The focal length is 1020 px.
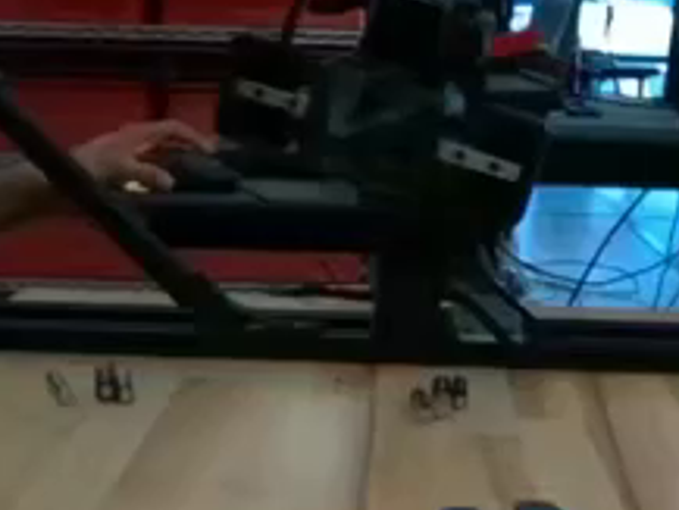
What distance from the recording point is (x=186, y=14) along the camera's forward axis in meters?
2.364

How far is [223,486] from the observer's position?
0.544 meters

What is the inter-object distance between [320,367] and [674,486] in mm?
279

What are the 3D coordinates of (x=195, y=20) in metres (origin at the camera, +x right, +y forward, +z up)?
(-0.320, 2.372, 0.518)

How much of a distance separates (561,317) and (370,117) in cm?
31.3

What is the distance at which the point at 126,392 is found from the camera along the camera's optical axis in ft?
2.236

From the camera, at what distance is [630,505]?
1.734ft

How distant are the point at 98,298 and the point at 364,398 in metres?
0.259

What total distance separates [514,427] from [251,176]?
506 millimetres

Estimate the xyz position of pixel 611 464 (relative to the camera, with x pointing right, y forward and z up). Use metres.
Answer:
(0.159, 0.578, -0.122)

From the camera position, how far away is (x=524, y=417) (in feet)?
2.127

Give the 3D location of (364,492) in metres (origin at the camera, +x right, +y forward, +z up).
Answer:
(0.014, 0.538, -0.128)

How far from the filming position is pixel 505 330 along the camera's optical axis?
0.759m

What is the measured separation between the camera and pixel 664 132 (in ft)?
3.414

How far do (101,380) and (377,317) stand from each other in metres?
0.204

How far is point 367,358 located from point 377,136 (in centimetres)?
23.0

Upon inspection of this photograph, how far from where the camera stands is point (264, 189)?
1020 mm

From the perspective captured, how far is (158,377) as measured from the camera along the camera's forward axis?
2.335ft
